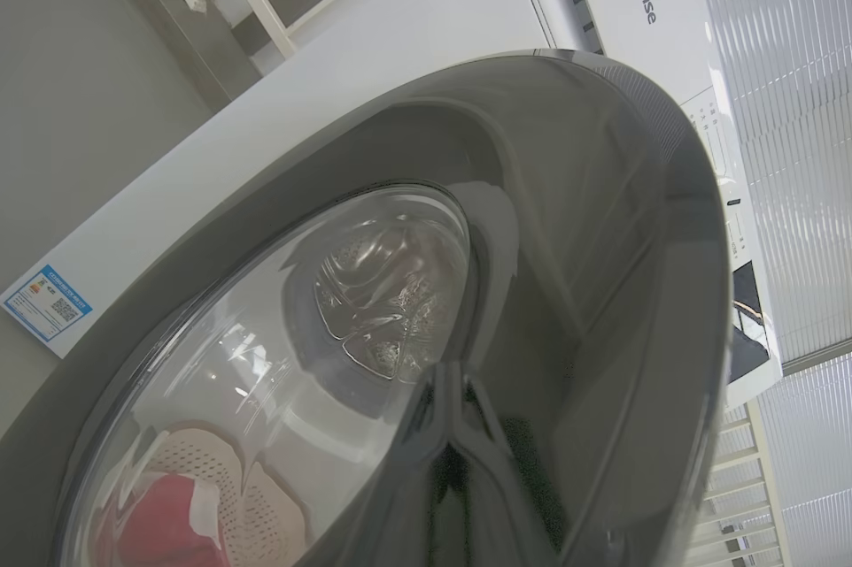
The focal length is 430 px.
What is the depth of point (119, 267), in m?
0.484
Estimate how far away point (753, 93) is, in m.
1.376
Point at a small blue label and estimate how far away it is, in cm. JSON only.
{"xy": [48, 306], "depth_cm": 51.5}
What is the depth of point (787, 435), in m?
1.989
